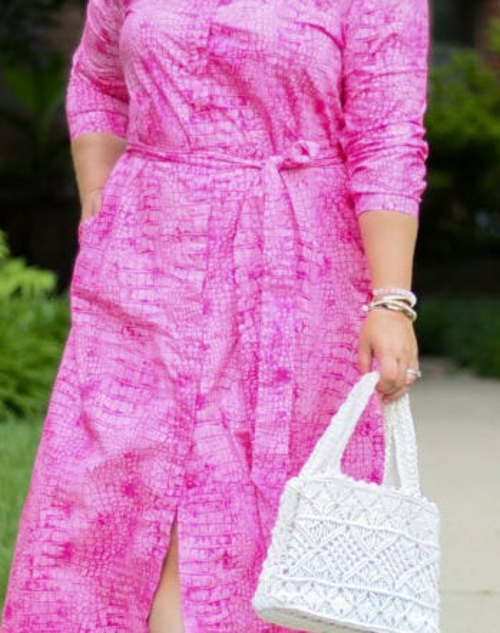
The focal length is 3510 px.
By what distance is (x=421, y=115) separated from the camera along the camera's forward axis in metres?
6.23

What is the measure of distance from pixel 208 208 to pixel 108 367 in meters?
0.33

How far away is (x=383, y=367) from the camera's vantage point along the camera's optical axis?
586 centimetres

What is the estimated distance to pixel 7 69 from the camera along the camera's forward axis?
81.1 feet

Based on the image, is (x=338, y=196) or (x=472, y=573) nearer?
(x=338, y=196)

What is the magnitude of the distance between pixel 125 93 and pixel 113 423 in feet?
2.97

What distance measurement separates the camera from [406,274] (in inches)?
235

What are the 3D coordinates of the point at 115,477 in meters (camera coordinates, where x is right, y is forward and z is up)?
(-0.23, 6.00, -0.28)

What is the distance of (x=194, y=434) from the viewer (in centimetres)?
597

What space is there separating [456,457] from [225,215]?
347 inches

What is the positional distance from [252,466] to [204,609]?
26 cm

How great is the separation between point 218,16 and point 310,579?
1100 mm

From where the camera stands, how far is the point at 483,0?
31.7 meters

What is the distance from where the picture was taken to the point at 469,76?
2694 centimetres

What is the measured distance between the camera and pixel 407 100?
606cm

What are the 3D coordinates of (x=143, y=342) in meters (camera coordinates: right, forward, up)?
(-0.18, 6.06, -0.05)

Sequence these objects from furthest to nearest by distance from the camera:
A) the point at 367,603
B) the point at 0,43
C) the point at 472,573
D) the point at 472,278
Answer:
the point at 472,278 → the point at 0,43 → the point at 472,573 → the point at 367,603

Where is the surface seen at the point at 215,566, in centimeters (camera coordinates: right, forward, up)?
(-6, 590, -42)

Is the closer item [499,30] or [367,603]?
[367,603]

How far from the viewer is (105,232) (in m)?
6.20

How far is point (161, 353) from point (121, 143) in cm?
77

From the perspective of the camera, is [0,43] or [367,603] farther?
[0,43]

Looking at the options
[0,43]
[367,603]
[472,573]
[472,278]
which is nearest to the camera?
[367,603]
